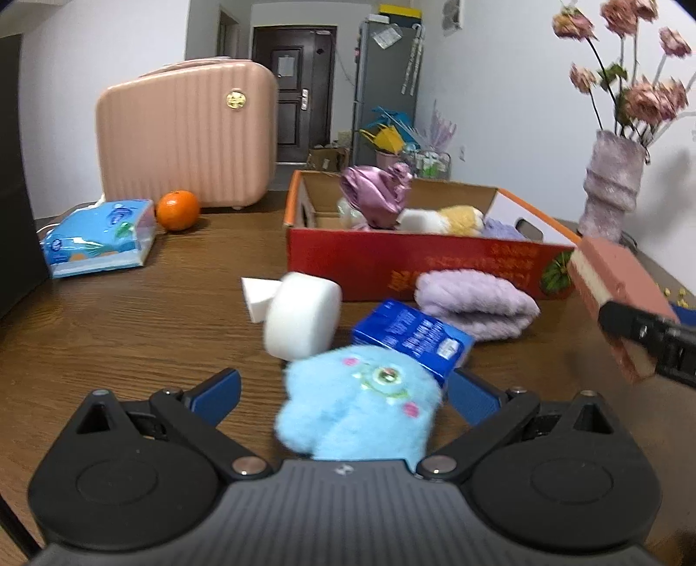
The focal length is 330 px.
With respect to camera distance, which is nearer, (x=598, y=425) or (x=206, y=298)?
(x=598, y=425)

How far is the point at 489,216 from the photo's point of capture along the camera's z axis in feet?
1.627

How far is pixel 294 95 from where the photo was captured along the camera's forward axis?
3976 mm

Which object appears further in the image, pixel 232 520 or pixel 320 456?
pixel 320 456

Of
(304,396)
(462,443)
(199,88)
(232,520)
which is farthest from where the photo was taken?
(199,88)

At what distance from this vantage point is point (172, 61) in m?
1.844

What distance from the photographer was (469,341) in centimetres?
21.7

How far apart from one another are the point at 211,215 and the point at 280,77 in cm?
446.6

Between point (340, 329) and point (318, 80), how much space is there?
470.9 cm

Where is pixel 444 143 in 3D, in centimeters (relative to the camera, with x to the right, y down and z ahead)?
(68.4, -101.4, 200.8)

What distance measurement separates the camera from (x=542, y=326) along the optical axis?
11.05 inches

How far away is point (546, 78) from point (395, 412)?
4.532 feet

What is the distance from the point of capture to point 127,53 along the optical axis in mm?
1700

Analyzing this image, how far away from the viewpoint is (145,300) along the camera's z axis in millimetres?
275

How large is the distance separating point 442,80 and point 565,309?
2.318 metres

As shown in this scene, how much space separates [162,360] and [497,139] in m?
1.635

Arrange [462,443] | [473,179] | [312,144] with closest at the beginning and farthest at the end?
[462,443], [473,179], [312,144]

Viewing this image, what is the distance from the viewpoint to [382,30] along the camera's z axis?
7.233 feet

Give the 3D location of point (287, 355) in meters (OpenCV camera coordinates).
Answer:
(-0.036, 0.040, 0.199)

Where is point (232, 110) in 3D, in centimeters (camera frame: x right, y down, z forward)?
(-16.1, -25.8, 39.4)

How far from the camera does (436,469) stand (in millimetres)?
58

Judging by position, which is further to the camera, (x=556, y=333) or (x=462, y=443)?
(x=556, y=333)

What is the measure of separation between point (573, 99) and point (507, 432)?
1245 millimetres
